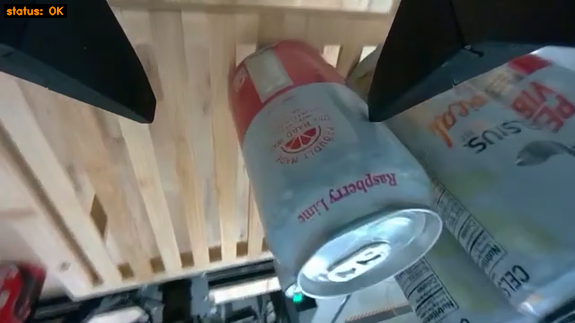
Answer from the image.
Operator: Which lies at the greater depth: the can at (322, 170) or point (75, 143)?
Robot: point (75, 143)
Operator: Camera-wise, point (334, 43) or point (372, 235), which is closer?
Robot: point (372, 235)
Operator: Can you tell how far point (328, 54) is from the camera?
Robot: 180 mm
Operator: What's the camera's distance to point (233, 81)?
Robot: 164 mm
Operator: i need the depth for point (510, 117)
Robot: 121 mm
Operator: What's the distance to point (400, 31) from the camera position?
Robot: 84 mm
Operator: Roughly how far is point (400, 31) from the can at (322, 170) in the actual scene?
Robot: 47 mm
